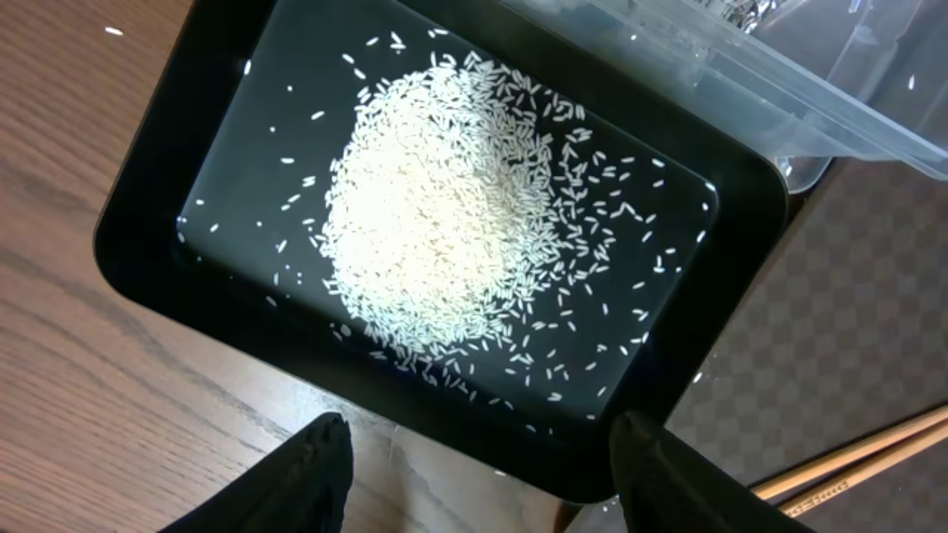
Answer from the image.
Q1. Gripper tips nearest to the black tray located at (199, 280) or the chopstick located at (896, 434)? Reply in plain English.
A1. The answer is the black tray.

